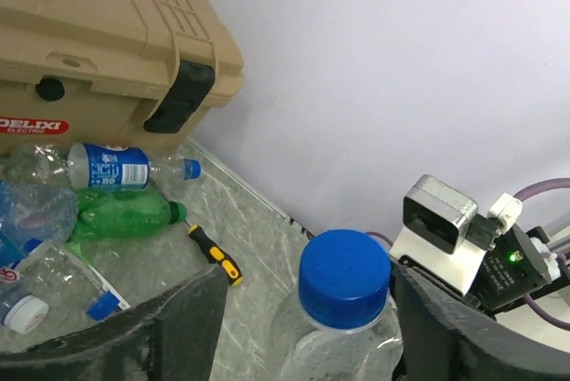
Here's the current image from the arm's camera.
1. Would a depth camera at this viewpoint give the green bottle @ (131, 213) a lesser depth reading than the blue cap @ (345, 261)?
no
2. If the blue cap @ (345, 261) and the green bottle @ (131, 213) exchange spots in this image, where does the blue cap @ (345, 261) sit relative to the green bottle @ (131, 213), left or right?
left
3. Would the lens need a longer focus distance for the green bottle @ (131, 213) than for the blue cap @ (345, 261)?
yes
4. If the green bottle @ (131, 213) and the blue cap @ (345, 261) traded places in a tray, with the green bottle @ (131, 213) moving to where the blue cap @ (345, 261) is, which way in the image would the green bottle @ (131, 213) move, right or left?
right
